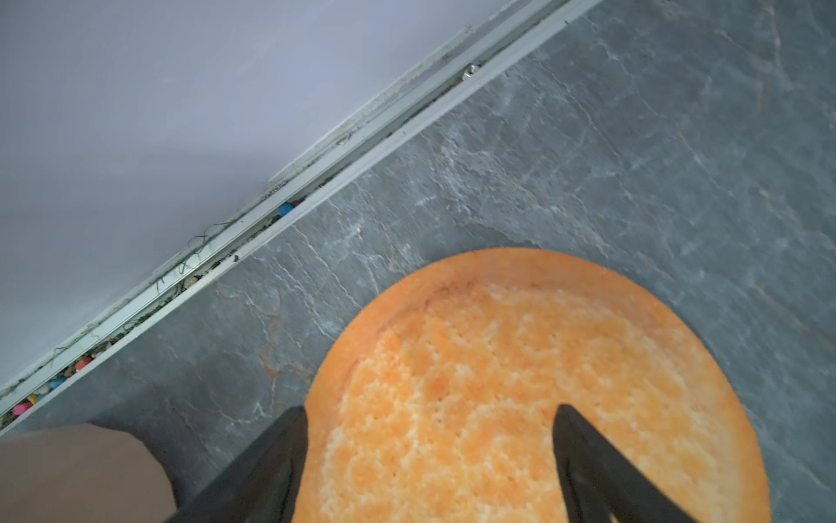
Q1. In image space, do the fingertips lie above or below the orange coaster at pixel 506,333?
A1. below

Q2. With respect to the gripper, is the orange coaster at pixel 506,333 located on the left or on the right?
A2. right

